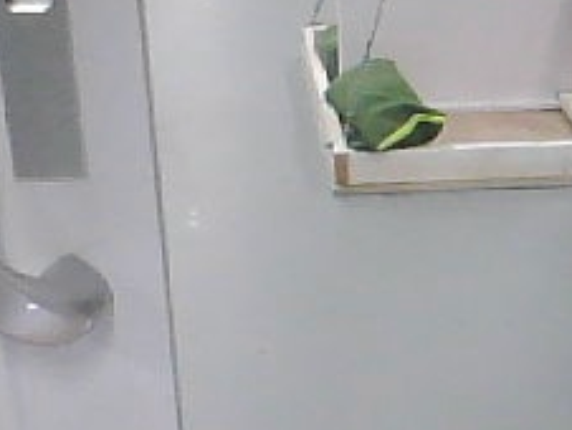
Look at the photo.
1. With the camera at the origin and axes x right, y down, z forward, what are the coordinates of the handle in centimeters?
(-13.4, -3.4, 46.0)
